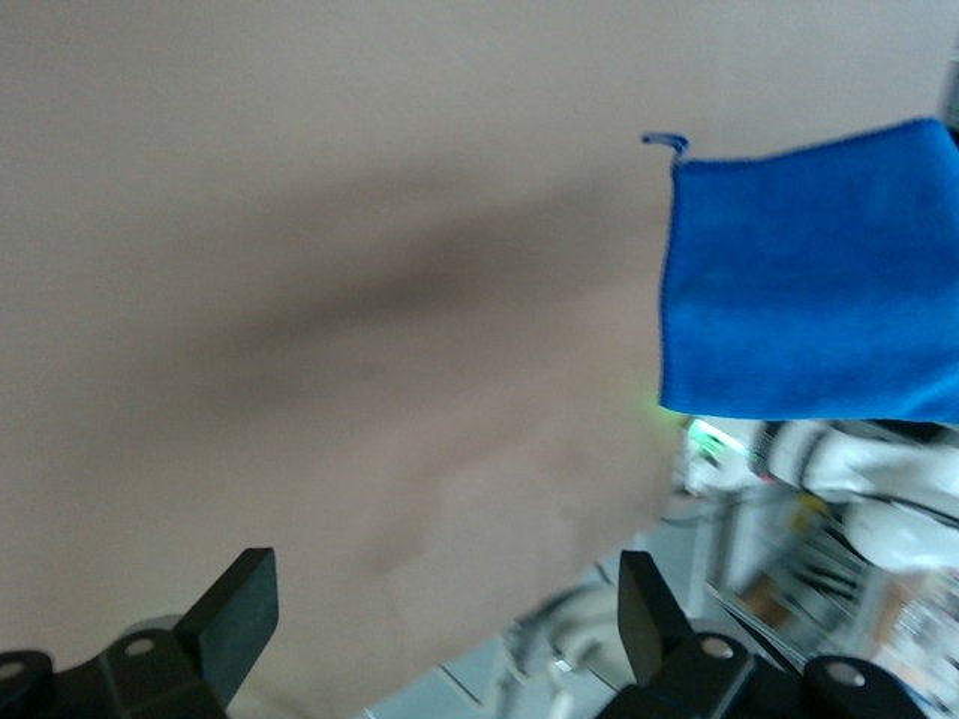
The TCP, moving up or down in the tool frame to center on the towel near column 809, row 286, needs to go 93 mm up.
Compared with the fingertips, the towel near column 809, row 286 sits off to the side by 197 mm right.
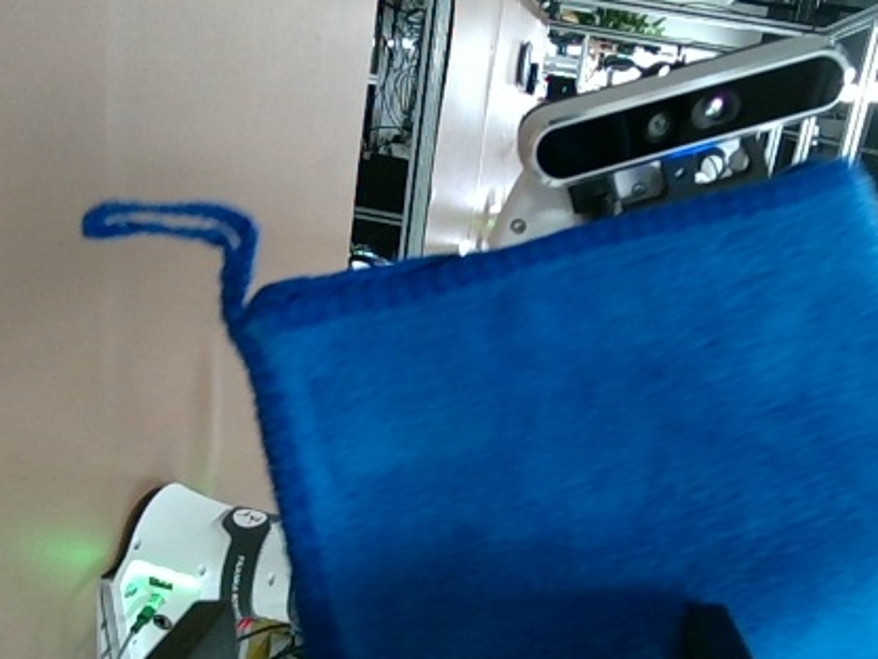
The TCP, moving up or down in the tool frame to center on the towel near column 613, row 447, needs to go 45 mm up.
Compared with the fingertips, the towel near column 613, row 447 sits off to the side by 29 mm right.
